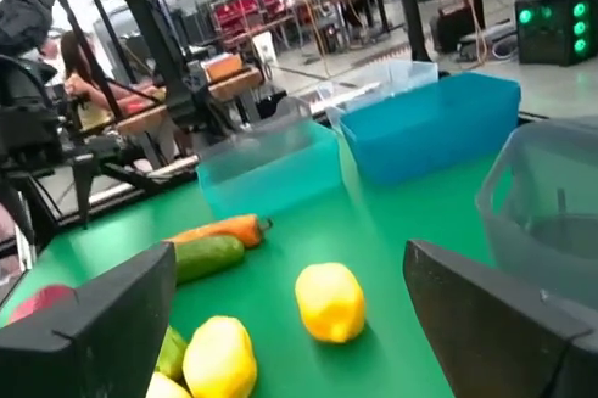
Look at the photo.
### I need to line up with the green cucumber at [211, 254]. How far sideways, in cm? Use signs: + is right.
-5.1

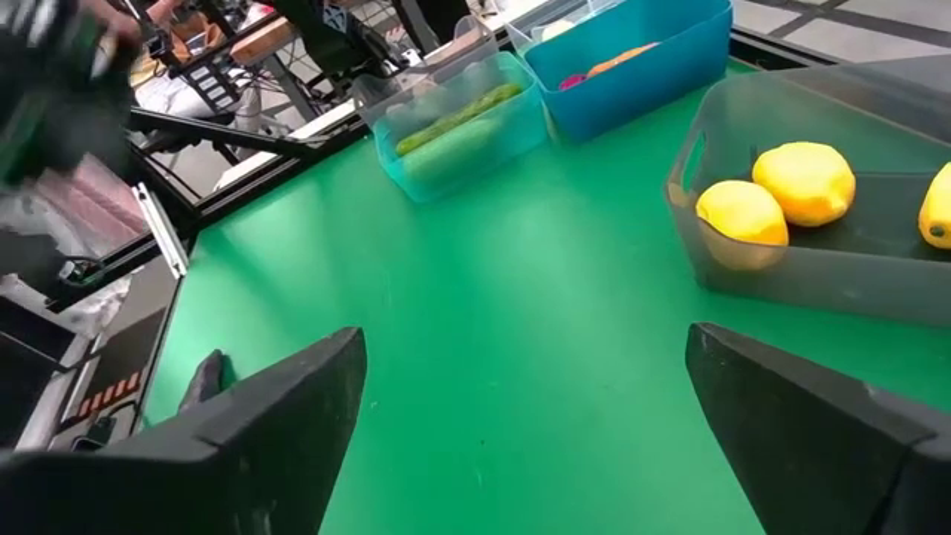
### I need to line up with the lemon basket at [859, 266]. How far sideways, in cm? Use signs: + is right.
19.1

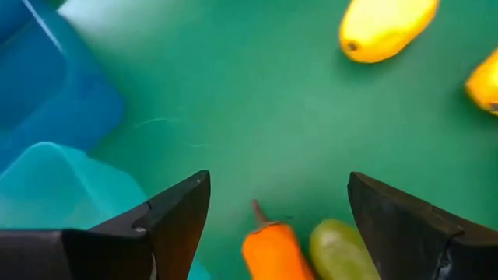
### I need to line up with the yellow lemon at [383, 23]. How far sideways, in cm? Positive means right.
8.3

